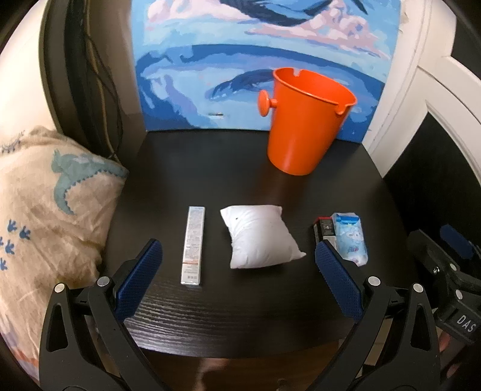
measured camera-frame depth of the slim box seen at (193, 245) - 19.5 cm
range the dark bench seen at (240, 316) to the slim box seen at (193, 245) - 9.6 cm
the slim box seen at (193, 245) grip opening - 2.1 cm
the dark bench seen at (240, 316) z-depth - 16.9 cm
